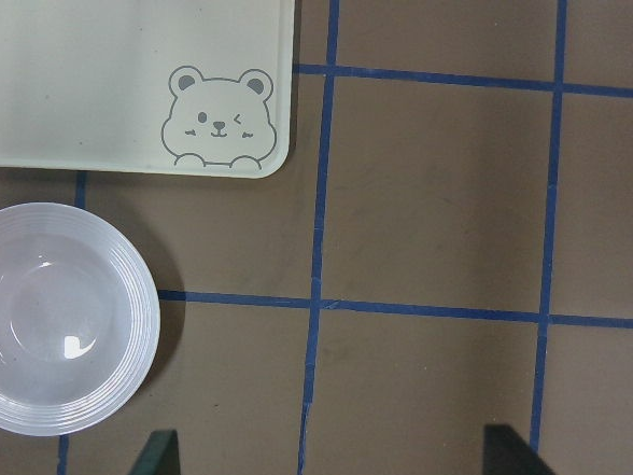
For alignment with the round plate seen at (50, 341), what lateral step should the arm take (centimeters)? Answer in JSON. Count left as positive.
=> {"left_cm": 25.7}
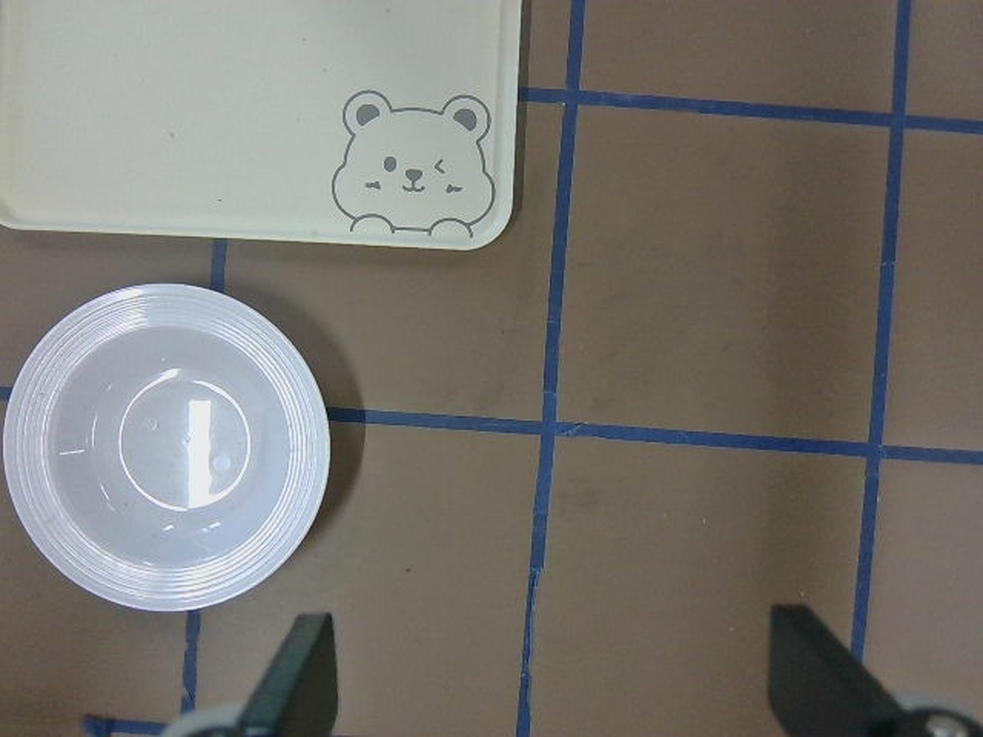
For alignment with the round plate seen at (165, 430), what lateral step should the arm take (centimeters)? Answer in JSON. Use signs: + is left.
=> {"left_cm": 25.1}
